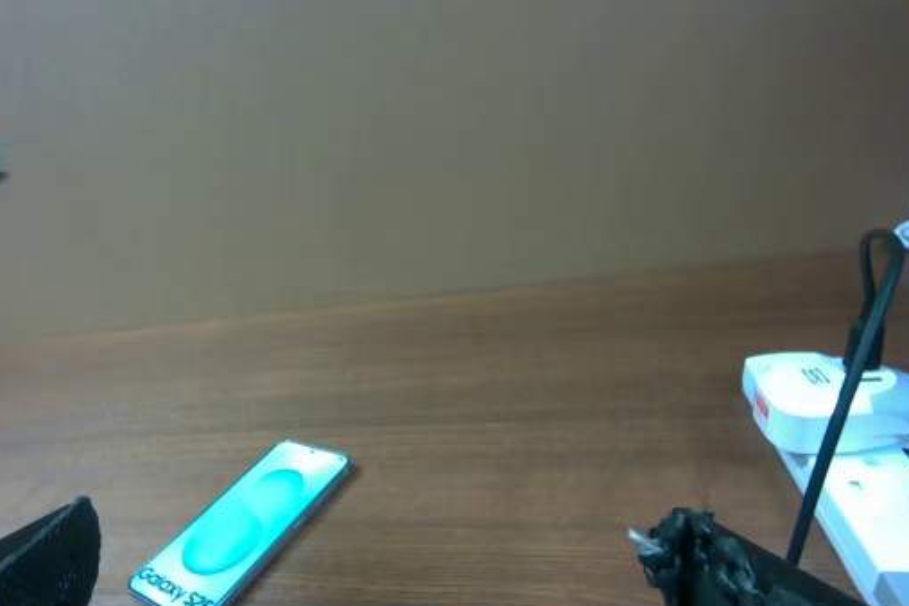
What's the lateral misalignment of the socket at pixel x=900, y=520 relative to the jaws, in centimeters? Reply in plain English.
The arm's lateral step to align the jaws with the socket at pixel x=900, y=520 is 22.8 cm right.

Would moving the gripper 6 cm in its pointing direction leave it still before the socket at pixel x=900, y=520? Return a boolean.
True

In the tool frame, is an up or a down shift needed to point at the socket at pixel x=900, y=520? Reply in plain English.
For pointing at the socket at pixel x=900, y=520, the required vertical shift in the tool frame is down.

